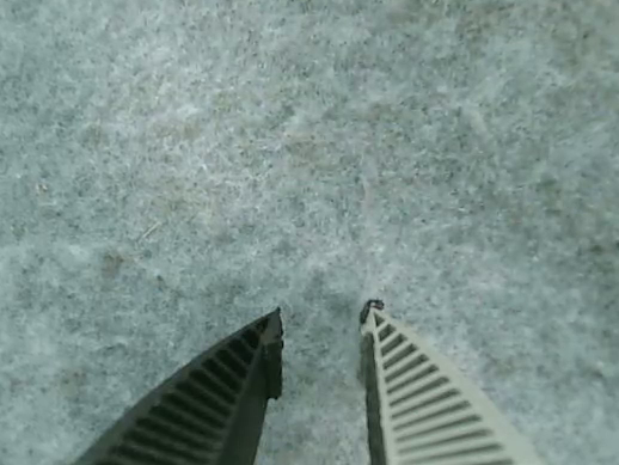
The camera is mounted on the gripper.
### What depth would a depth sensor at the camera report for pixel (575,377)?
It's about 12.3 centimeters away.

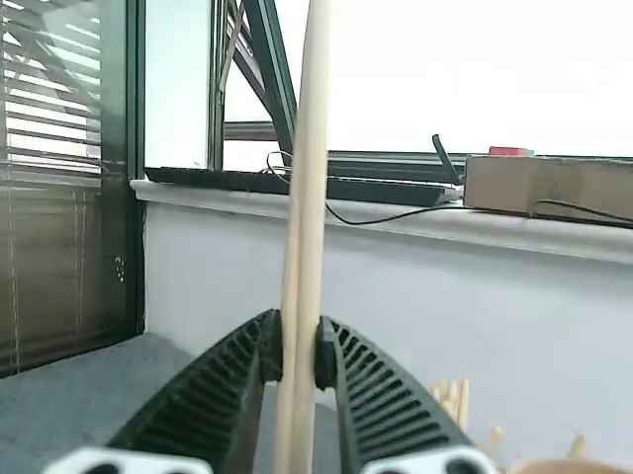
### What depth would a depth sensor at the camera report for pixel (422,242)?
It's about 47.6 centimeters away.

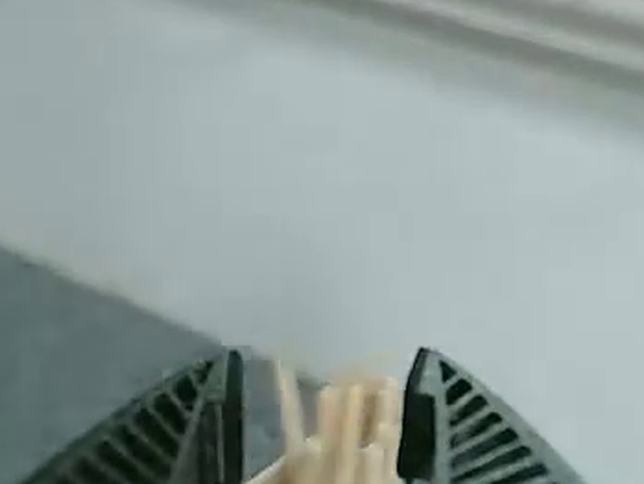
### What depth would a depth sensor at the camera report for pixel (502,67)?
It's about 38.2 centimeters away.

